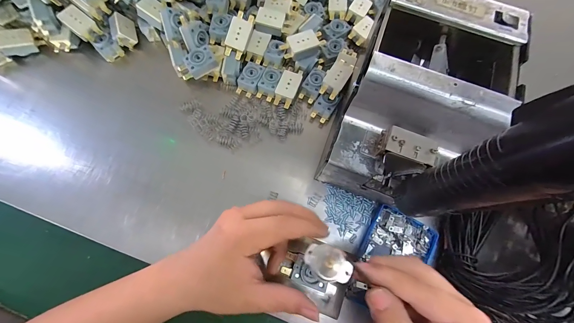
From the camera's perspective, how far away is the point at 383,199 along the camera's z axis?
30.2cm

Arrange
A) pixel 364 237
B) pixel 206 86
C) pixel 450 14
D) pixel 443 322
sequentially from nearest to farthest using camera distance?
1. pixel 443 322
2. pixel 450 14
3. pixel 364 237
4. pixel 206 86

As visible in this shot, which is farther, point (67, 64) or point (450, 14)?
point (67, 64)

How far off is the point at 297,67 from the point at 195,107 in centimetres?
14.8

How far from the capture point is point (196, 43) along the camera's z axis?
332 mm

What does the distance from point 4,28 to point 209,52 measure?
11.46 inches

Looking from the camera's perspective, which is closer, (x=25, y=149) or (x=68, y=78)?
(x=25, y=149)

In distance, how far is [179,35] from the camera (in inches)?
13.21

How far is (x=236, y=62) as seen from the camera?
0.341 meters

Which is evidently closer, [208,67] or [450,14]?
[450,14]

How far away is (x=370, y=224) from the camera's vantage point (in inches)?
11.83

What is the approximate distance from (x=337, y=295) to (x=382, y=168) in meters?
0.134

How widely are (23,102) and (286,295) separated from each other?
0.415m

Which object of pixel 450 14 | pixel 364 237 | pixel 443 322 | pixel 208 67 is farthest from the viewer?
pixel 208 67

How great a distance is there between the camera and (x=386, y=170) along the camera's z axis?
24.6 cm

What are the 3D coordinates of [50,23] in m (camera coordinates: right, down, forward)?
(-0.310, -0.181, 0.332)

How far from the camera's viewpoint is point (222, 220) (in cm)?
21.4

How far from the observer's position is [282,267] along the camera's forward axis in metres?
0.260

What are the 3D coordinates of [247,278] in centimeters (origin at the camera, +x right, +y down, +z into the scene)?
(-3.1, 9.2, 20.1)

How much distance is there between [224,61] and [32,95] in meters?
0.260

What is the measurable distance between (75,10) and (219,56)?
19.9cm

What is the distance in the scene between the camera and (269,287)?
0.199 meters

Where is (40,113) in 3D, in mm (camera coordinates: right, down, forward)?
(-327, -63, 336)
